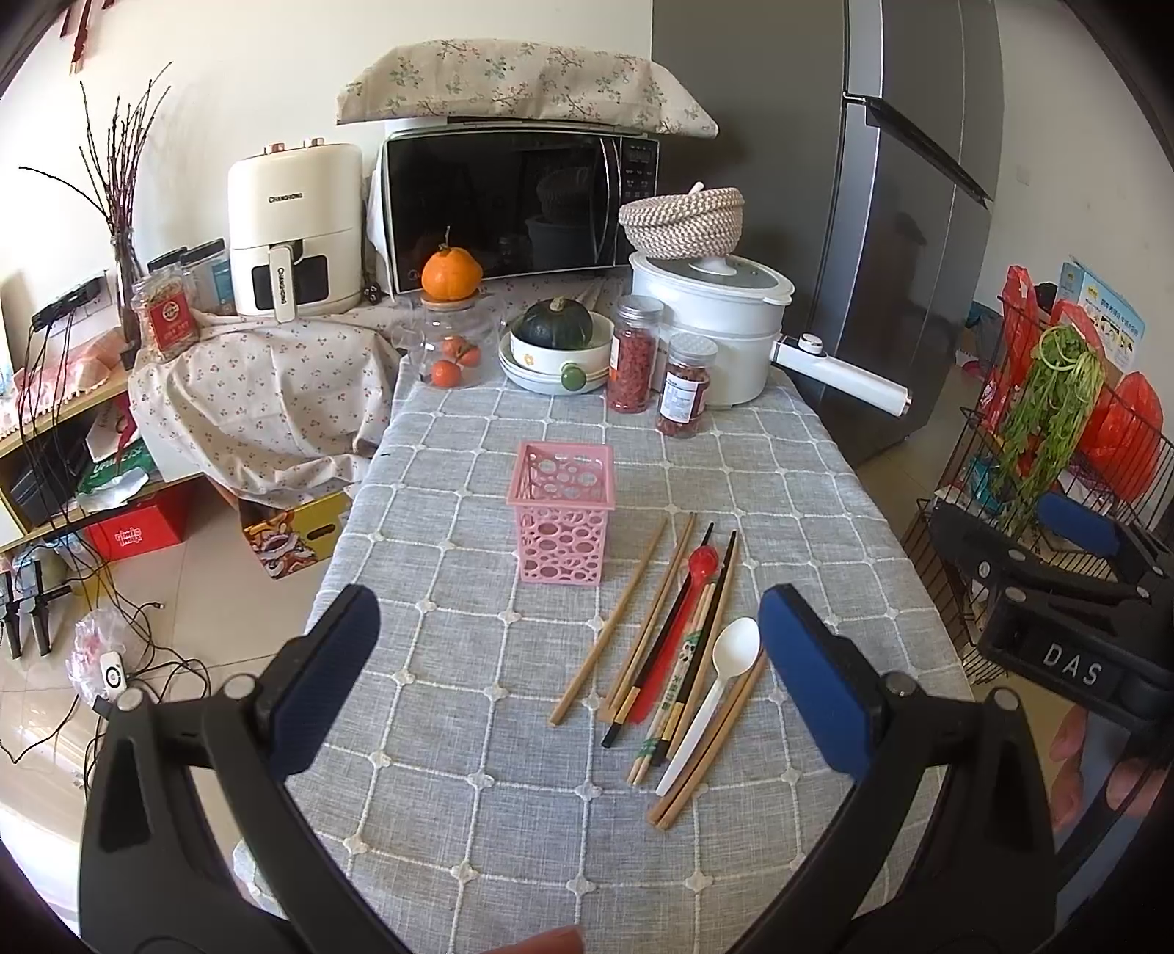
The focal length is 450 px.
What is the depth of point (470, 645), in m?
0.33
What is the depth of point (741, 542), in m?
0.42
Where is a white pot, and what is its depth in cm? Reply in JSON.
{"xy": [731, 299], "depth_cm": 48.9}
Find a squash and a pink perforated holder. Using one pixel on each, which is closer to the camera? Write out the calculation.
Squash: pixel (556, 323), depth ≈ 58.5 cm
Pink perforated holder: pixel (572, 534), depth ≈ 34.0 cm
Comparison: 34.0 < 58.5
Closer: pink perforated holder
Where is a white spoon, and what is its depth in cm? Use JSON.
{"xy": [735, 650], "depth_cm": 31.5}
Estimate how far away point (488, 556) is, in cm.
40.2
